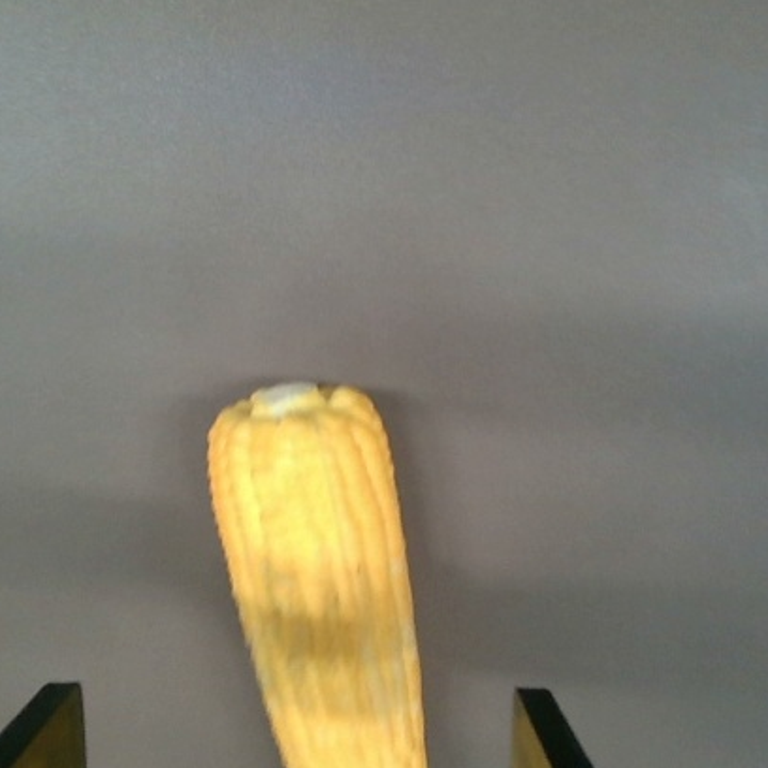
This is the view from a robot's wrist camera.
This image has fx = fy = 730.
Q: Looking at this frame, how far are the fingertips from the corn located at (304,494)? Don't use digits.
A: Five centimetres.
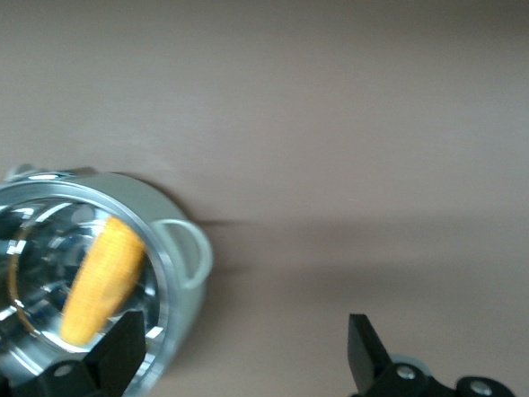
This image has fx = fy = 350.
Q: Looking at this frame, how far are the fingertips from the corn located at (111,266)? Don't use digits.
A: Twenty-seven centimetres.
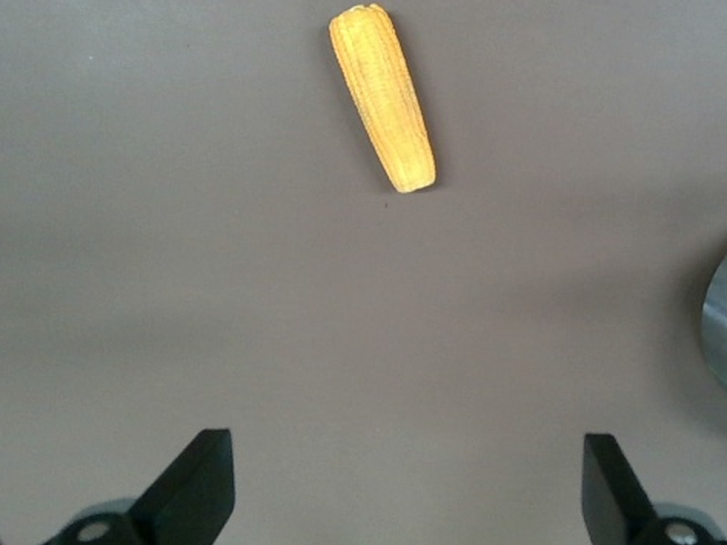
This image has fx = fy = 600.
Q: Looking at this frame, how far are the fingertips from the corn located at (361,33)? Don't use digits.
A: Thirty-seven centimetres.
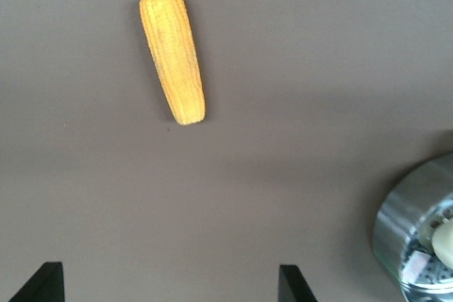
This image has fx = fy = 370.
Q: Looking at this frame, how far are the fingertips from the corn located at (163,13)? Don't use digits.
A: Thirty centimetres.
